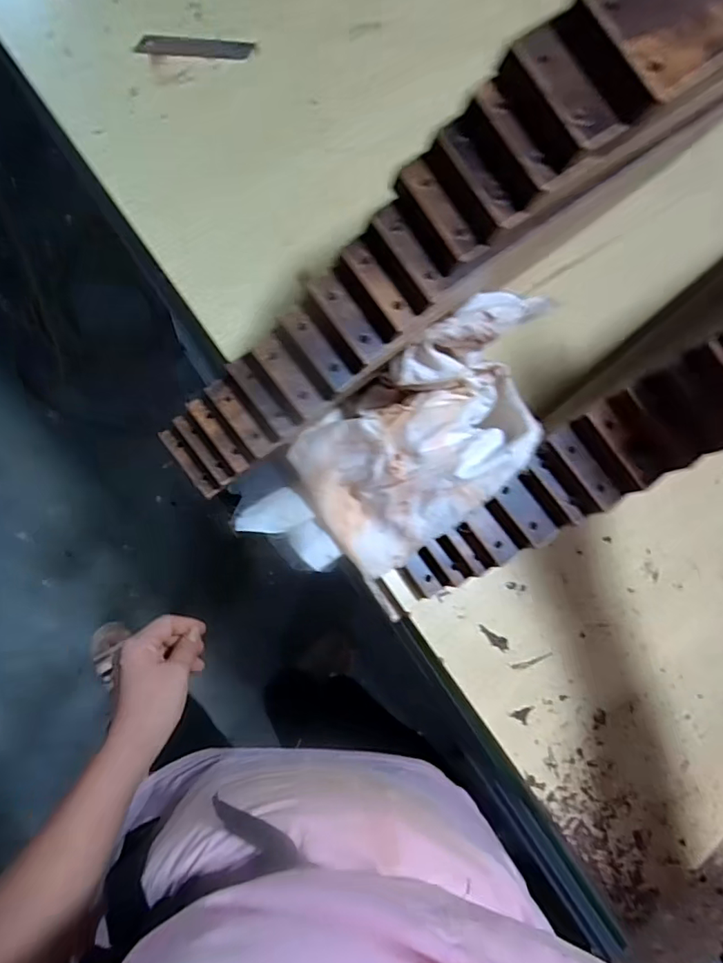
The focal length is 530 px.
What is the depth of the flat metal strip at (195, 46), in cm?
45.3
